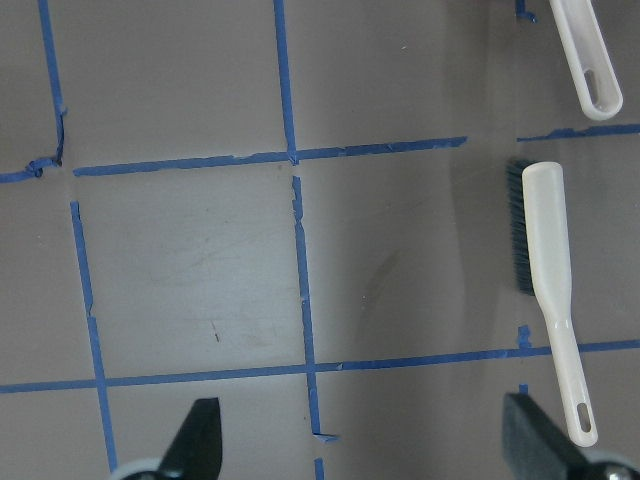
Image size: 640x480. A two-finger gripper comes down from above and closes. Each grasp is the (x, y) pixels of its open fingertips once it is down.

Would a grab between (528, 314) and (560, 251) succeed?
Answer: No

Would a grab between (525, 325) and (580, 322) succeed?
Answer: Yes

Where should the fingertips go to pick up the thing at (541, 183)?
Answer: [[526, 311], [572, 308]]

